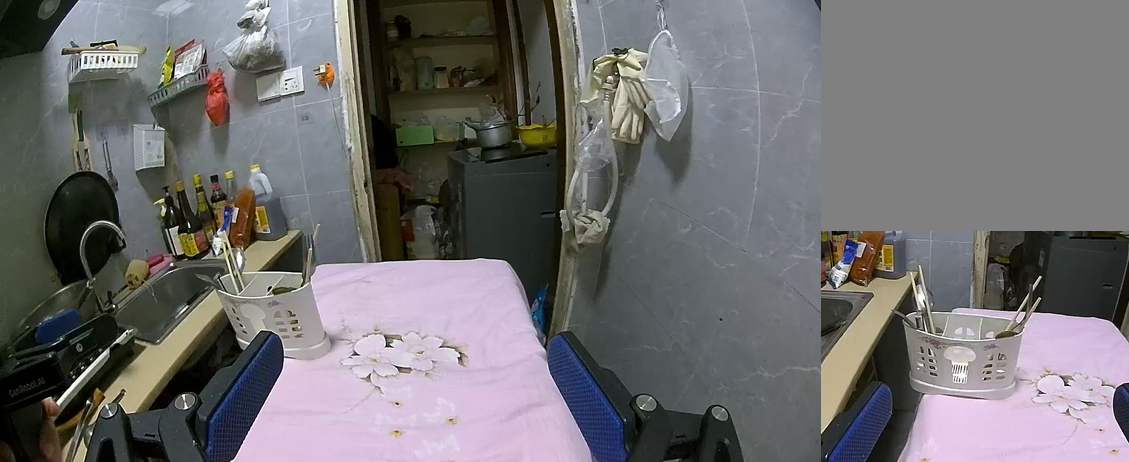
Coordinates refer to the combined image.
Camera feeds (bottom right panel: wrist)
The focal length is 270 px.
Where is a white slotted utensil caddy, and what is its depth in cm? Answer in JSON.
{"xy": [963, 355], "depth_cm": 39.3}
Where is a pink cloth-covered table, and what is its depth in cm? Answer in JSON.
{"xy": [1029, 461], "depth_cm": 32.6}
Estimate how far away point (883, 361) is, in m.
1.10
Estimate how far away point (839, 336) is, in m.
0.52
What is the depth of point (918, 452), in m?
0.32
